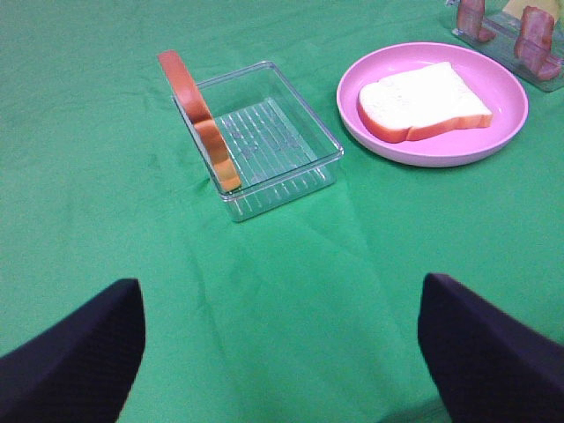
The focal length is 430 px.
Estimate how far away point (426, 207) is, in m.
0.44
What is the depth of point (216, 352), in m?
0.36
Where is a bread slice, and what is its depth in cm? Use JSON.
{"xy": [421, 103], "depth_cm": 50.7}
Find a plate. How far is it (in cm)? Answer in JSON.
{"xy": [456, 147], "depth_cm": 48.5}
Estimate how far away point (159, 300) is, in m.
0.40
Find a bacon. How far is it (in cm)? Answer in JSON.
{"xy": [533, 43], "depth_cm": 52.2}
